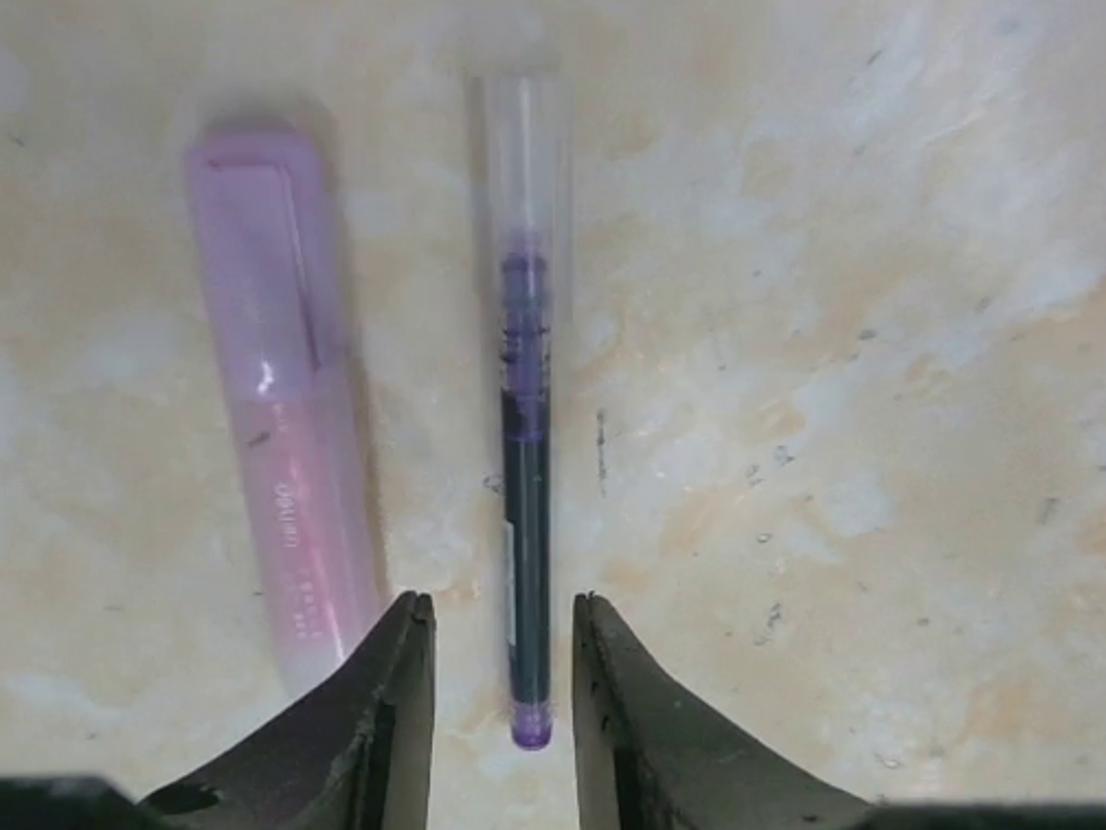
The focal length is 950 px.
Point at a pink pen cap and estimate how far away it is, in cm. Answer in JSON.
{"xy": [253, 170], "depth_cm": 15.7}
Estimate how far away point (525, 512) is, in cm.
19.3
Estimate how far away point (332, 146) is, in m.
0.17
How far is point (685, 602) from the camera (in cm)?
20.9
